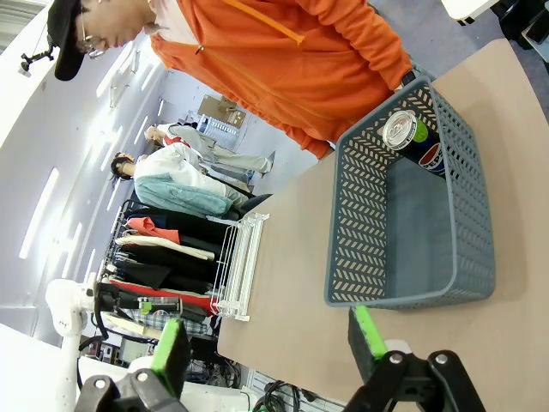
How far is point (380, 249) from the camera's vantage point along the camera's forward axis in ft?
1.72

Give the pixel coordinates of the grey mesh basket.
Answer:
(412,258)

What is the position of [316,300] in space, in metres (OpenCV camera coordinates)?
(0.091, 0.197, 0.667)

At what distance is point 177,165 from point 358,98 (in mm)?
1209

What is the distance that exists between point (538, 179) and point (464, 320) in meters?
0.21

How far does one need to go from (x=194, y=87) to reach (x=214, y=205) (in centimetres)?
345.1

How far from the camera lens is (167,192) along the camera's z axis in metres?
1.61

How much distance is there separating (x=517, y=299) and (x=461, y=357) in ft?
0.35

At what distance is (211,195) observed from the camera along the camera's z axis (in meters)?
1.69

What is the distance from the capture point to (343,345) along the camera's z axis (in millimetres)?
538

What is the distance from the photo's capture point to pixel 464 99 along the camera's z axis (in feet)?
1.47

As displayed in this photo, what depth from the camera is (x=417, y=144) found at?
41.0 centimetres

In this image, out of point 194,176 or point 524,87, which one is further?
point 194,176

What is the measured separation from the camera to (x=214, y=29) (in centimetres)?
52.3

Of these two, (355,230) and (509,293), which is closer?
(509,293)

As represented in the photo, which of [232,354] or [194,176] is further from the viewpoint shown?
[194,176]

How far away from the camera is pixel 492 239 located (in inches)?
13.51

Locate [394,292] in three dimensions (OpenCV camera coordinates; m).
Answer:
(0.197, 0.133, 0.478)
